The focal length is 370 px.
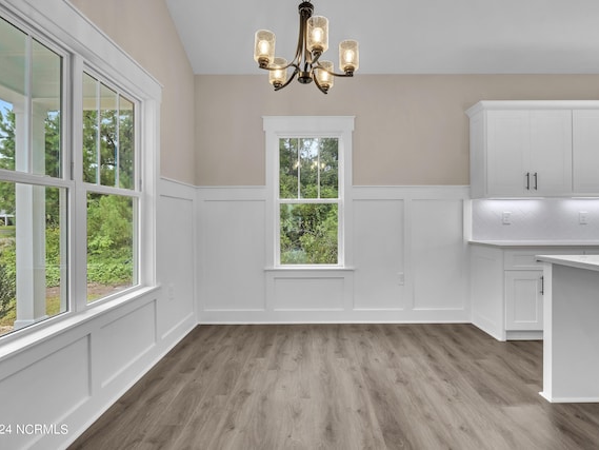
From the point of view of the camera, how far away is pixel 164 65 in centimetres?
346

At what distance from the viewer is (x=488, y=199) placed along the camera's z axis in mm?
4155

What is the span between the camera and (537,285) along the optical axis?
3596 mm

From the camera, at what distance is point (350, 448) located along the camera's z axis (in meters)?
1.93

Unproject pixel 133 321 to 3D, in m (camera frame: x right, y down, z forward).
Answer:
(-1.22, 0.71, 2.76)

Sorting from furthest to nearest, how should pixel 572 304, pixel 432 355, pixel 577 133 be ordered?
pixel 577 133
pixel 432 355
pixel 572 304

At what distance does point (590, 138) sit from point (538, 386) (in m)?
2.77

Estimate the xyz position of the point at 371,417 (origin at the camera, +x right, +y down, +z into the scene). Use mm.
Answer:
(436, 1169, 2230)

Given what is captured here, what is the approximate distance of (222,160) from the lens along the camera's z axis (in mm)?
4361

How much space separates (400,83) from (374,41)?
1.99 feet

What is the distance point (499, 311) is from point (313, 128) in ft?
9.17

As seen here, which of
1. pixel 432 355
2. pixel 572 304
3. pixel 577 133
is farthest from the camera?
pixel 577 133

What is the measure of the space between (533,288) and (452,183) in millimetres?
1404

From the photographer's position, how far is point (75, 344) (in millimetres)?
2084

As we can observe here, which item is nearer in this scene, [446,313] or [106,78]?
[106,78]

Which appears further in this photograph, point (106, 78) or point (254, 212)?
point (254, 212)

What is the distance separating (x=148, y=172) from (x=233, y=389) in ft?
6.13

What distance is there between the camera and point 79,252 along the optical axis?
2222mm

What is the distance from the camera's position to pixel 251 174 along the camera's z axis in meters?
4.35

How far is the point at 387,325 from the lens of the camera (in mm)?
4205

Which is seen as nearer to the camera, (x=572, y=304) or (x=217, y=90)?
(x=572, y=304)

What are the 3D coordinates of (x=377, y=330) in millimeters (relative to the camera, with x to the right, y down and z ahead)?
(853, 1150, 4011)

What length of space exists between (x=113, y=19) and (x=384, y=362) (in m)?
3.28
